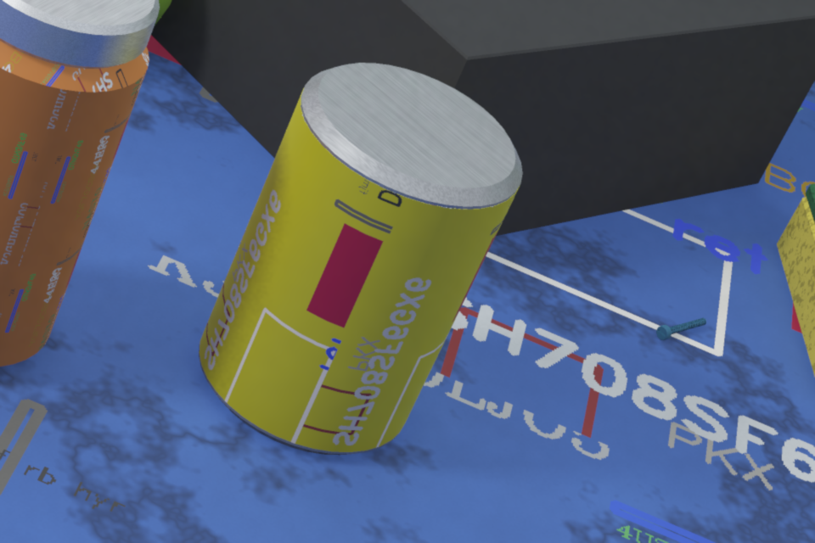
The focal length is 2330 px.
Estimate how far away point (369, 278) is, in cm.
71.3
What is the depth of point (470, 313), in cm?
85.9
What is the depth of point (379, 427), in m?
0.76
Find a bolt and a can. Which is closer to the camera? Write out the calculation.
Bolt: pixel (668, 331), depth ≈ 89.1 cm
Can: pixel (357, 257), depth ≈ 71.0 cm
Compare the depths: 71.0 < 89.1
Answer: can
